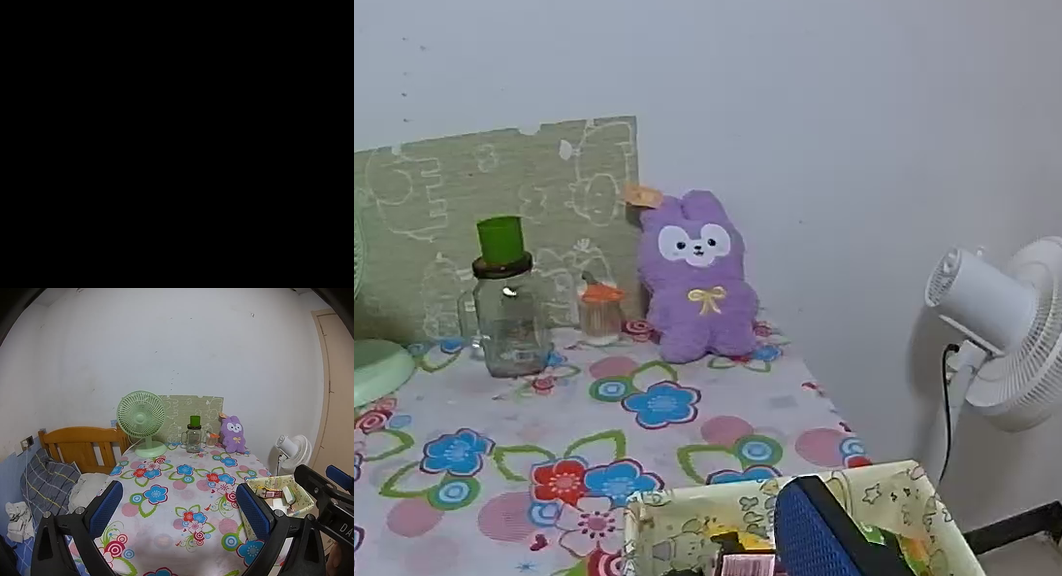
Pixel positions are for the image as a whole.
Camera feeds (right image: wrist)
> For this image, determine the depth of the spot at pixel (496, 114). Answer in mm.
Its depth is about 717 mm.
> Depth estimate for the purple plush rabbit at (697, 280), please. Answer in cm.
It's about 72.2 cm away.
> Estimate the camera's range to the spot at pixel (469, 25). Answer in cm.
It's 66.9 cm away.
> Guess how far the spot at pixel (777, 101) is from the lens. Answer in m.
Around 0.799 m.
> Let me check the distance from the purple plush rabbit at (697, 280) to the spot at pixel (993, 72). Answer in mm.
Just about 619 mm.
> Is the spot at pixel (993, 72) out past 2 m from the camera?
no
